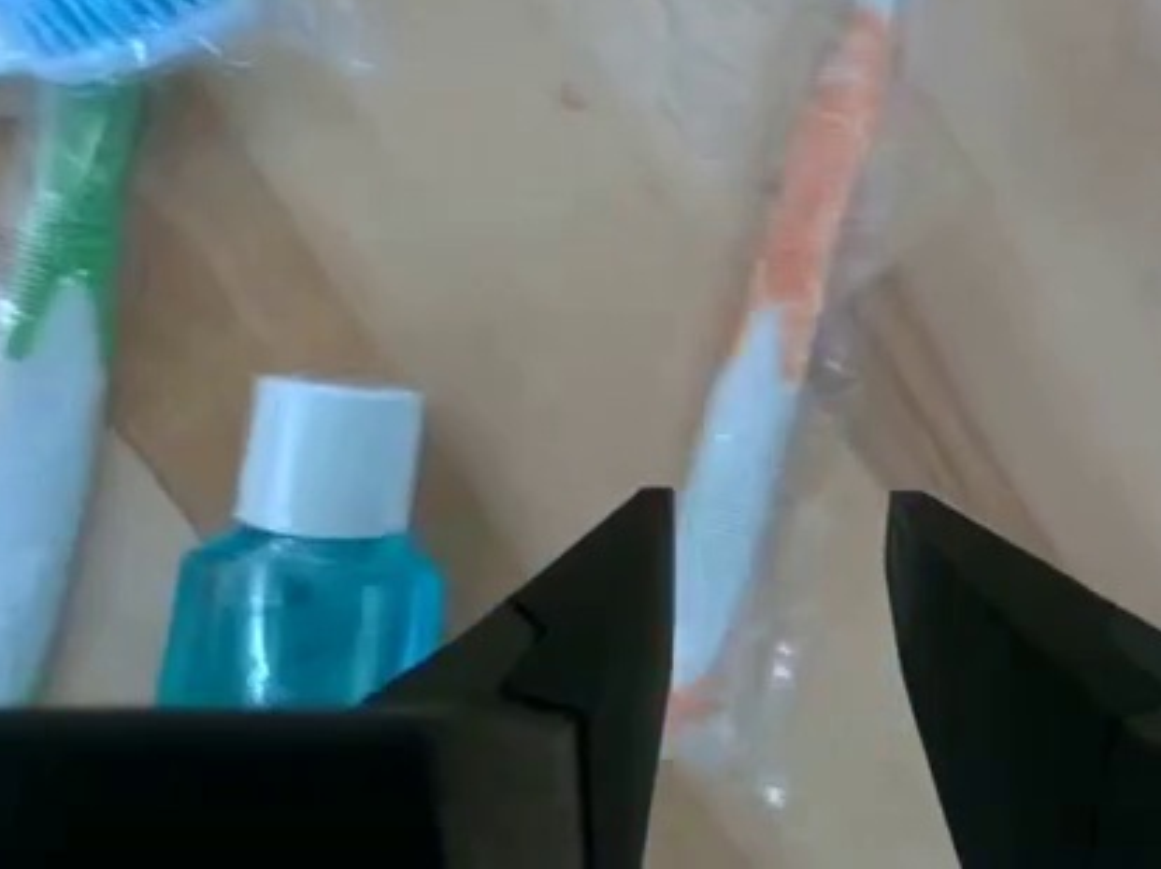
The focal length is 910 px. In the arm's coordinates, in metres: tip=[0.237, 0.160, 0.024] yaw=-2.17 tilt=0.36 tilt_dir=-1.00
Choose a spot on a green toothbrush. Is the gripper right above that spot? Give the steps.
Green toothbrush: pixel (40, 396)
Spot straight below the gripper: (729, 480)
Offset right in the picture ≈ -0.097 m
Offset up in the picture ≈ 0.015 m
Picture right, in the arm's axes = (cos(yaw), sin(yaw)) = (cos(-2.17), sin(-2.17)) = (-0.564, -0.826)
Picture up, in the arm's axes = (-sin(yaw), cos(yaw)) = (0.826, -0.564)
Move = offset right * picture right + offset up * picture up = -0.097 * (-0.564, -0.826) + 0.015 * (0.826, -0.564) = (0.067, 0.072) m
Target = tip + move = (0.237, 0.160) + (0.067, 0.072) = (0.304, 0.232) m
Length of the move = sqrt(0.067^2 + 0.072^2) = 0.098 m
Lined up (within 0.02 m)? 0.098 >= 0.02, so no
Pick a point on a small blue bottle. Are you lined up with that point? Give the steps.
Small blue bottle: pixel (304, 606)
Spot straight below the gripper: (729, 480)
Offset right in the picture ≈ -0.060 m
Offset up in the picture ≈ -0.013 m
Picture right, in the arm's axes = (cos(yaw), sin(yaw)) = (cos(-2.17), sin(-2.17)) = (-0.564, -0.826)
Picture up, in the arm's axes = (-sin(yaw), cos(yaw)) = (0.826, -0.564)
Move = offset right * picture right + offset up * picture up = -0.060 * (-0.564, -0.826) + (-0.013) * (0.826, -0.564) = (0.023, 0.057) m
Target = tip + move = (0.237, 0.160) + (0.023, 0.057) = (0.260, 0.217) m
Length of the move = sqrt(0.023^2 + 0.057^2) = 0.061 m
Lined up (within 0.02 m)? 0.061 >= 0.02, so no
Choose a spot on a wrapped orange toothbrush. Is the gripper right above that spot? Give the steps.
Wrapped orange toothbrush: pixel (778, 343)
Spot straight below the gripper: (729, 480)
Offset right in the picture ≈ 0.008 m
Offset up in the picture ≈ 0.022 m
Picture right, in the arm's axes = (cos(yaw), sin(yaw)) = (cos(-2.17), sin(-2.17)) = (-0.564, -0.826)
Picture up, in the arm's axes = (-sin(yaw), cos(yaw)) = (0.826, -0.564)
Move = offset right * picture right + offset up * picture up = 0.008 * (-0.564, -0.826) + 0.022 * (0.826, -0.564) = (0.014, -0.019) m
Target = tip + move = (0.237, 0.160) + (0.014, -0.019) = (0.251, 0.141) m
Length of the move = sqrt(0.014^2 + (-0.019)^2) = 0.024 m
Lined up (within 0.02 m)? 0.024 >= 0.02, so no
